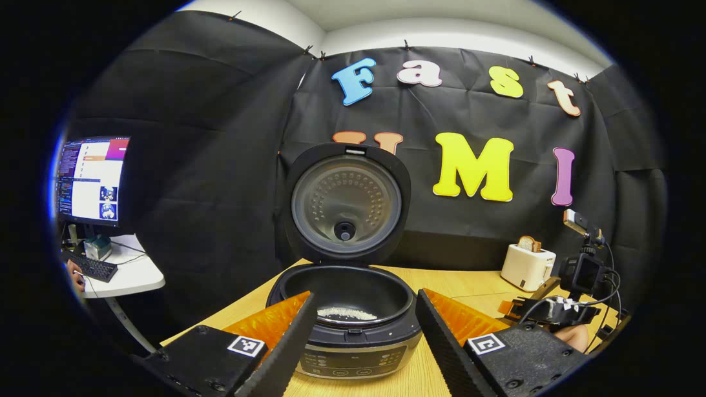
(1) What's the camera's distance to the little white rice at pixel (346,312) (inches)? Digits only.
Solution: 11.4
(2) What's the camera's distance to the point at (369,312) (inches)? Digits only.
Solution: 11.5
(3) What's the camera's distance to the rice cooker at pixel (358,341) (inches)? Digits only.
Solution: 5.9
